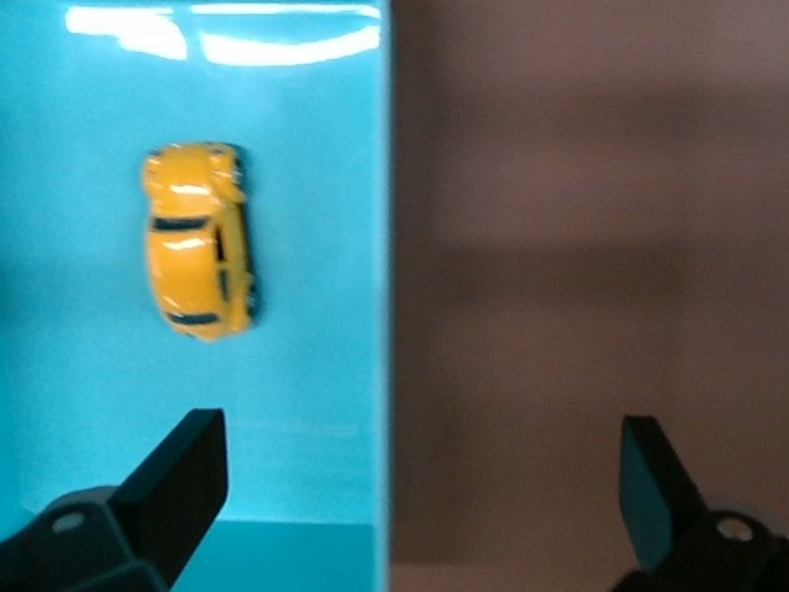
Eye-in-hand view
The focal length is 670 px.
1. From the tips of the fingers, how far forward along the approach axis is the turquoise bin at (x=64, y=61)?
0.192 m
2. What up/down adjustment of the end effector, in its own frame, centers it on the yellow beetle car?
up: 0.019 m
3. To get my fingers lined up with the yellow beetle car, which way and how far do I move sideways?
left: 0.117 m
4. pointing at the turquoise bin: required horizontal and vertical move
left: 0.199 m, up: 0.118 m
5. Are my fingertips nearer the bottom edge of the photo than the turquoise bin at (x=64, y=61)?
yes
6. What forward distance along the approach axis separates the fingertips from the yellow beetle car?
0.154 m
